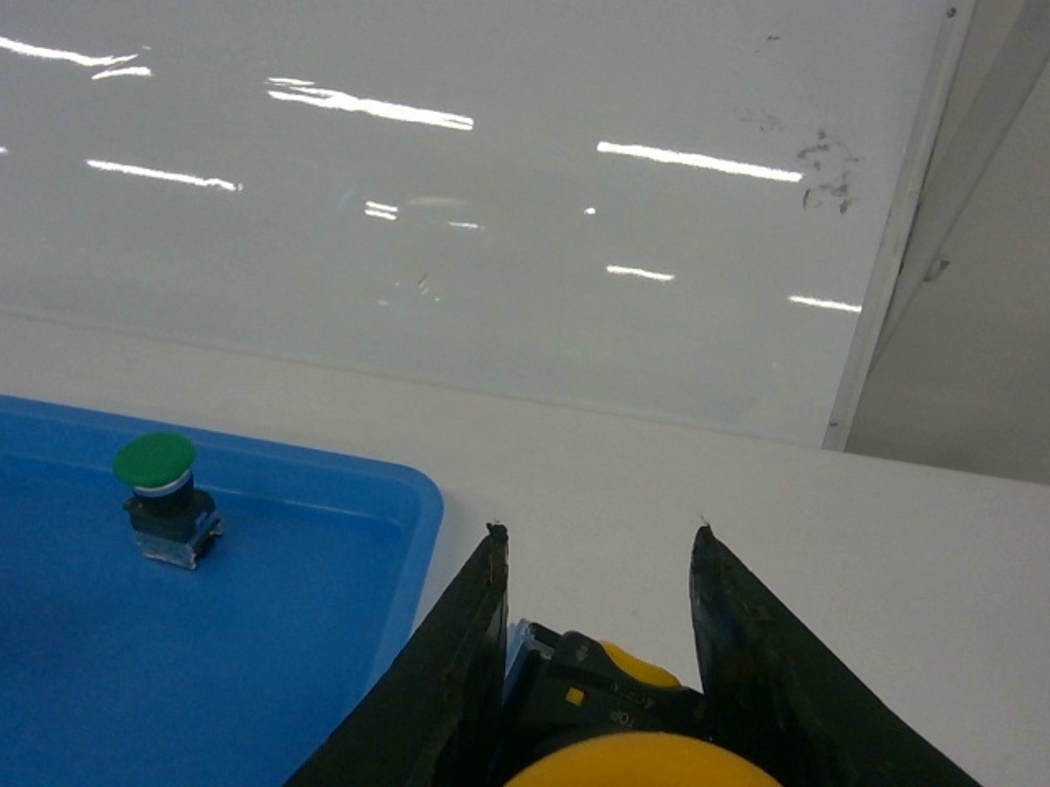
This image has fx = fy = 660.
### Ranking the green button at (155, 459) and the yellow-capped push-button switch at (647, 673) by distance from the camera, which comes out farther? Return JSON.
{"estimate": "green button"}

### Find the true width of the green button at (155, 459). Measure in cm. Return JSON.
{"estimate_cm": 3.7}

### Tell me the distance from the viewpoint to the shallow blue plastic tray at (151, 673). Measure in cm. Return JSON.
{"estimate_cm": 33.0}

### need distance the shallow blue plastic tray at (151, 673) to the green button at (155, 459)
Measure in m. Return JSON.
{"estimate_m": 0.107}

